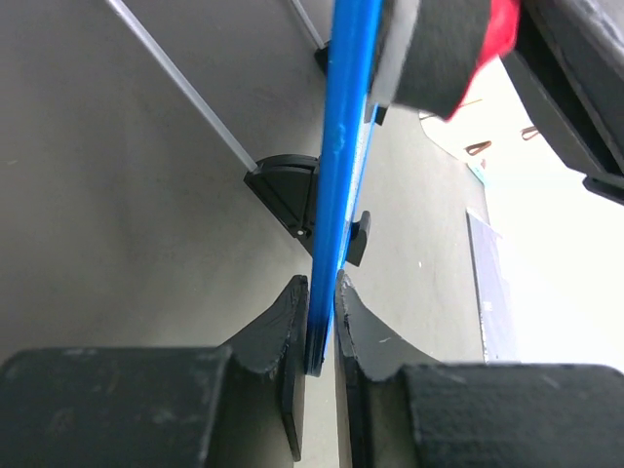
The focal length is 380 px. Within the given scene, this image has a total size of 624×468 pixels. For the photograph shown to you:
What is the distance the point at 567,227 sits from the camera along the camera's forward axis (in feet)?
2.62

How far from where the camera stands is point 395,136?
394mm

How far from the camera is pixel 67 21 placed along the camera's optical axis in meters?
0.13

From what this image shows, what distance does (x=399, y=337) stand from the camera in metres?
0.09

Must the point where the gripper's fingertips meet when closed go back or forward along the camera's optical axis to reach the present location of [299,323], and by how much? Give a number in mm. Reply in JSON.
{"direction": "back", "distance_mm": 46}

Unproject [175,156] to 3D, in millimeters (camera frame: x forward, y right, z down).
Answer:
(159, -59, -33)

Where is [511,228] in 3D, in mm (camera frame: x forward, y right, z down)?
(855, 439, -14)

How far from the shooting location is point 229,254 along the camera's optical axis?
0.18 m

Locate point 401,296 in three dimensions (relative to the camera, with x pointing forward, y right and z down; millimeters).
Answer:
(341, 75, 56)

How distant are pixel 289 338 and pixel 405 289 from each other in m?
0.28

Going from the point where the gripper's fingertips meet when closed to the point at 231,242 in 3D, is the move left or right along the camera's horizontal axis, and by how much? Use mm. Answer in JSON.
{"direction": "left", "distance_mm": 41}

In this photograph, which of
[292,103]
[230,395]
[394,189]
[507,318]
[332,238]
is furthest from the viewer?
[507,318]

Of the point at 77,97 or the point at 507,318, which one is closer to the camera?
the point at 77,97

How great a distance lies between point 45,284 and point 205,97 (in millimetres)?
107

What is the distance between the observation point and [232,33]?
201mm

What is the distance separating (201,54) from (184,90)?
25 mm

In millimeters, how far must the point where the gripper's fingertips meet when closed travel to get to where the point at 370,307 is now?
148

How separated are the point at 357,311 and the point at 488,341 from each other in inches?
23.09

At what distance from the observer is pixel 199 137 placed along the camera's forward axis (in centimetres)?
17.1

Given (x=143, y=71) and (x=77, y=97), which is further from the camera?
(x=143, y=71)

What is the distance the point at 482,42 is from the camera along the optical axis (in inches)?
2.48

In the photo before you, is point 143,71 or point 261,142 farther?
point 261,142

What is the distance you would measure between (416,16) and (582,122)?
0.06m

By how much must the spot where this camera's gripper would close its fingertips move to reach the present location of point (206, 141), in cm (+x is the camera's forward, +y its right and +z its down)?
(2.5, -5.2, -6.2)

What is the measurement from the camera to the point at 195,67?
0.17m

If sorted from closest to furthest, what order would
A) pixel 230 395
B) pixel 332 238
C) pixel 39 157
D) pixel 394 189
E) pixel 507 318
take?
1. pixel 230 395
2. pixel 332 238
3. pixel 39 157
4. pixel 394 189
5. pixel 507 318

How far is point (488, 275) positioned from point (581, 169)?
61.7 centimetres
